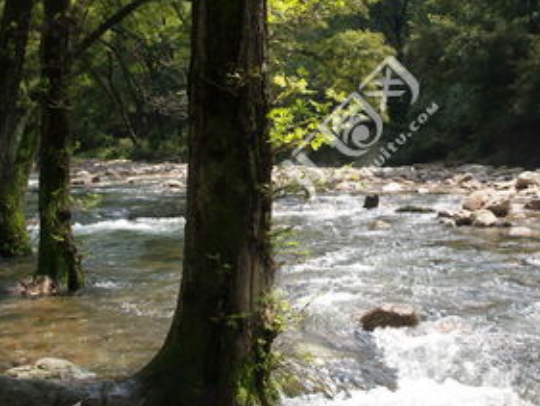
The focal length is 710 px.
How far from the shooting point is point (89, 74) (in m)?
11.1

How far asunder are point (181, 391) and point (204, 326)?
35 centimetres

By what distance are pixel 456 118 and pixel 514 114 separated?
12.7 ft

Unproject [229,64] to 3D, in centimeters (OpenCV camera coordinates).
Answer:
(-20, -69, 352)

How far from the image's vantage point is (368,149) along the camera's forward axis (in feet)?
107

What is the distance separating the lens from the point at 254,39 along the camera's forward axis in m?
3.58

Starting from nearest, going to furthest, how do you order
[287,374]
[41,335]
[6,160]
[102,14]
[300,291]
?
1. [287,374]
2. [41,335]
3. [300,291]
4. [6,160]
5. [102,14]

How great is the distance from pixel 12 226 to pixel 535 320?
6.63 metres

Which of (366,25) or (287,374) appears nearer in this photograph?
(287,374)

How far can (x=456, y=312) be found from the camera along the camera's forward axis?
638cm

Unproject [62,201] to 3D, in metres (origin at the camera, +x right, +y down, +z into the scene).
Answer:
(-1.95, -0.04, 7.08)

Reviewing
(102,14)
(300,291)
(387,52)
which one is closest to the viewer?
(300,291)

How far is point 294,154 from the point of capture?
413 centimetres

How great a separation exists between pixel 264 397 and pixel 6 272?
221 inches

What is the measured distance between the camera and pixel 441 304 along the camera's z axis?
6698 millimetres

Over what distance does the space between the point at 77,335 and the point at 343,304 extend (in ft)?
7.80

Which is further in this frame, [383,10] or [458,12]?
[383,10]

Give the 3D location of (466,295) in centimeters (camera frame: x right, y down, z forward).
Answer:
(197, 92, 701)

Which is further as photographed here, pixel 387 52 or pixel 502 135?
pixel 502 135

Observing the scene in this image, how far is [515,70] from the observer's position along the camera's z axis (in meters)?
24.1

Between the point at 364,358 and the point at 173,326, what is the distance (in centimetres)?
176

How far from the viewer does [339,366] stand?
5.02m

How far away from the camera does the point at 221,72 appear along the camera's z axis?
11.6ft
